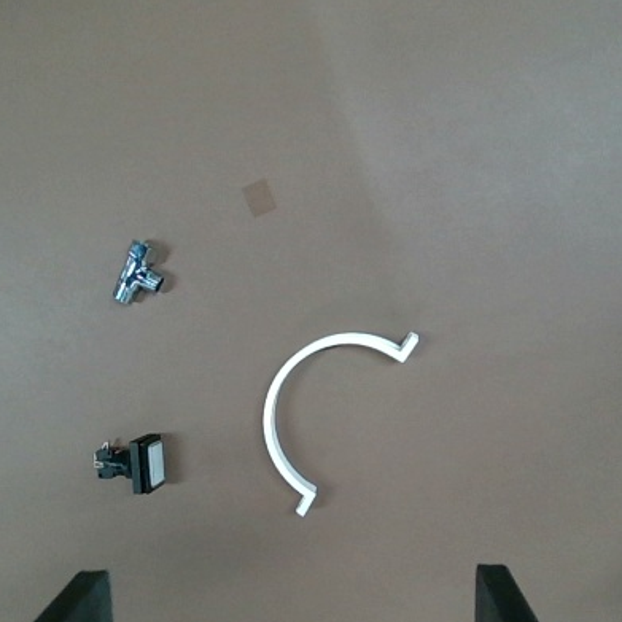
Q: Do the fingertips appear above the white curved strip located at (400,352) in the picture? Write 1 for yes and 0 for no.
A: 0
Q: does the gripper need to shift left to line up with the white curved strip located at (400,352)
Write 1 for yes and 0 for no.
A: 0
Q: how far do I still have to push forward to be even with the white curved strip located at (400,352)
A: 39.9 centimeters
